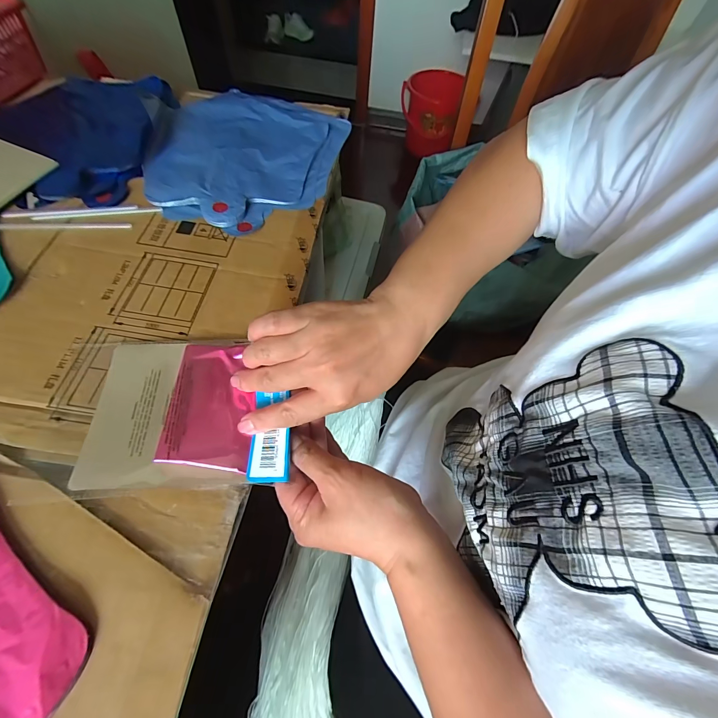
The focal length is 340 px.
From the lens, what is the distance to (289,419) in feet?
0.792

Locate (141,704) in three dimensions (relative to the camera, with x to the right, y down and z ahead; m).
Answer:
(-0.116, 0.184, 0.184)

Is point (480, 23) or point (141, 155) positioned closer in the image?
point (141, 155)

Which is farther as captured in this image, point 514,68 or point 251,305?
point 514,68

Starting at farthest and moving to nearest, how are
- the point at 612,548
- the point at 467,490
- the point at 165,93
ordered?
the point at 165,93
the point at 467,490
the point at 612,548

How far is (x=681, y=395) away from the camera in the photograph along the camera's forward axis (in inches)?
5.17

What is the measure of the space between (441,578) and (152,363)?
259mm

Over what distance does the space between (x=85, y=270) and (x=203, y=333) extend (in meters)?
0.138

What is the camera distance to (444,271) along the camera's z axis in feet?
0.818

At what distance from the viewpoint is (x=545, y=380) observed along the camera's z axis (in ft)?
0.592

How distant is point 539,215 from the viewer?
27.8 centimetres

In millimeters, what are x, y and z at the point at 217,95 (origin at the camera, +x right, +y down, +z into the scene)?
(-201, -372, 487)

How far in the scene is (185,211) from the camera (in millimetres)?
366

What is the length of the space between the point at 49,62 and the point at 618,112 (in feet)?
3.274

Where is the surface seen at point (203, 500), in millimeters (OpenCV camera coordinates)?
(-108, 98, 239)

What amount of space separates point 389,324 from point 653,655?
0.188 metres

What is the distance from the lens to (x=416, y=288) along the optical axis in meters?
0.244

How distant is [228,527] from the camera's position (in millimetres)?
230

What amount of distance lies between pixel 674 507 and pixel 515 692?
134mm

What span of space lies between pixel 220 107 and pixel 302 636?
64.2cm

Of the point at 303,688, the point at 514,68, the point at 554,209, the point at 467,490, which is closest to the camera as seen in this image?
the point at 467,490

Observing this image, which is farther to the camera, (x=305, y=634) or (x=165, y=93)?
(x=165, y=93)

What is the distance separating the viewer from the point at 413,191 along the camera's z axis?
609 mm
